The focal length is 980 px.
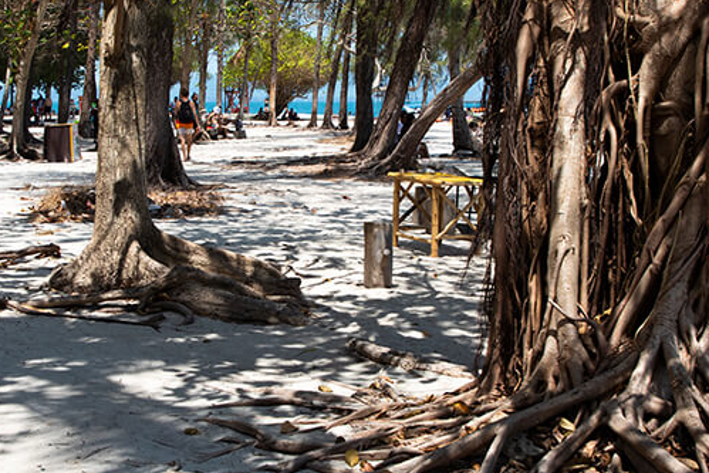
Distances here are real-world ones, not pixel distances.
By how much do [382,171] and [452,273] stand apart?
33.5ft

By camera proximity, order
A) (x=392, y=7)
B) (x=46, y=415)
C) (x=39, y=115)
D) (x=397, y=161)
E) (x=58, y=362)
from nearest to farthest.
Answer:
(x=392, y=7) → (x=46, y=415) → (x=58, y=362) → (x=397, y=161) → (x=39, y=115)

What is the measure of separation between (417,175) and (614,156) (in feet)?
21.1

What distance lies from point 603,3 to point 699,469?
191 centimetres

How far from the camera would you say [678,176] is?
4.48 metres

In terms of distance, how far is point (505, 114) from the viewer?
4.75m

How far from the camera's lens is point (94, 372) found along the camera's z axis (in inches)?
235

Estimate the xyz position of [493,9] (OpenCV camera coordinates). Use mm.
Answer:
(650, -1076, 4737)

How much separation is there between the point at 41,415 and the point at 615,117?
325cm

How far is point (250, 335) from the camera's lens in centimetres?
729

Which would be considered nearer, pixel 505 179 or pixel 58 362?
pixel 505 179

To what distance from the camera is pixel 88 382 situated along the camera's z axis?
18.9 ft

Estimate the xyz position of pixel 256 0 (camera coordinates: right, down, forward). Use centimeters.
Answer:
(-229, -548, 2266)

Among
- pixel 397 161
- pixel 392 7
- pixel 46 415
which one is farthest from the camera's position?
pixel 397 161

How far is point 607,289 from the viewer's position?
470 cm

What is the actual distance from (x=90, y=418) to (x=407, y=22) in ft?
8.74

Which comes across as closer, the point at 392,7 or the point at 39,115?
the point at 392,7

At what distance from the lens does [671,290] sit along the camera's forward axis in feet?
14.7

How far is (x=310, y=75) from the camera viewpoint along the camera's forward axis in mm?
76449

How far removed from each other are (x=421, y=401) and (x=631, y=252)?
1.39 meters

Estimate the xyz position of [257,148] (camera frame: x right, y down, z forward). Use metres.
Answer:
(-3.12, -2.83, 31.33)

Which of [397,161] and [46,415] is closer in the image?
[46,415]

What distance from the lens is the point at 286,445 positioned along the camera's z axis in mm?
4748
